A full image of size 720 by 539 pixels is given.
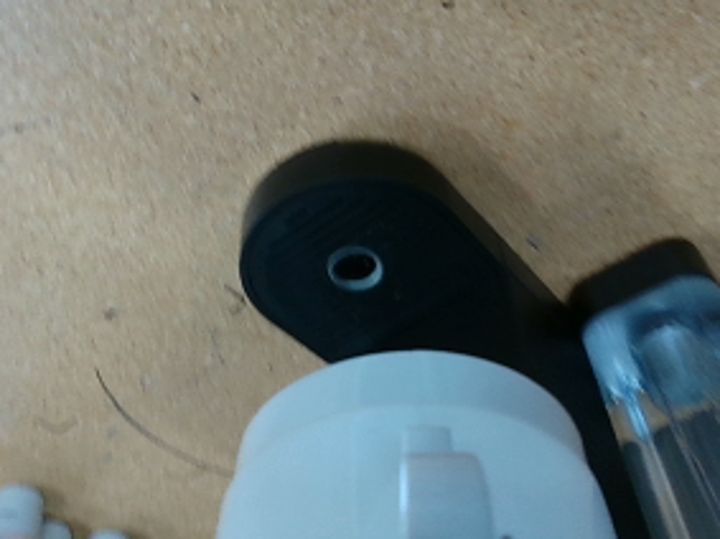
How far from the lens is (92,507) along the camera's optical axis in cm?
59.6

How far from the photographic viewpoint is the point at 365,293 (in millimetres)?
410

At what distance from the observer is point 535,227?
0.423 metres

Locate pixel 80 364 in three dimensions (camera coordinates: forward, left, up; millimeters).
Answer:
(482, 172, -59)

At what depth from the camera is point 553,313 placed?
1.405 ft

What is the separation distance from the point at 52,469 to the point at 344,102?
361mm

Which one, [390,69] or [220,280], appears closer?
[390,69]

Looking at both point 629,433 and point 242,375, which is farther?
point 242,375

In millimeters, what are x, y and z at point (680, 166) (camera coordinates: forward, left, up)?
(400, -164, 53)

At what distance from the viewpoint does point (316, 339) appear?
431 mm

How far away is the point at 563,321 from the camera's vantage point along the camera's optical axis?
43.6 centimetres

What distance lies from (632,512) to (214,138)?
0.857 feet

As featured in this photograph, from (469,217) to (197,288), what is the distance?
16.0 cm

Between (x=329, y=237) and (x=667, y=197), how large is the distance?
0.182 metres

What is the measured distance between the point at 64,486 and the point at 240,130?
0.343m

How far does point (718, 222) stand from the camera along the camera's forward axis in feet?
1.404

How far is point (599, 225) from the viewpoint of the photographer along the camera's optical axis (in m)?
0.425

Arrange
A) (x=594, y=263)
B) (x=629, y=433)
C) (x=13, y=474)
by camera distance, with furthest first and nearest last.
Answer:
(x=13, y=474) → (x=594, y=263) → (x=629, y=433)

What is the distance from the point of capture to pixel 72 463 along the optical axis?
55.5 cm

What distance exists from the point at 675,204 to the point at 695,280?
0.138 feet

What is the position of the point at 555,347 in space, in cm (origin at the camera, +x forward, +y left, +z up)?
(40.0, -10.1, -4.0)

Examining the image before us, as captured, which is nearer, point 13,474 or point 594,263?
point 594,263

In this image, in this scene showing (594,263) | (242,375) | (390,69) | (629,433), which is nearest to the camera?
(390,69)
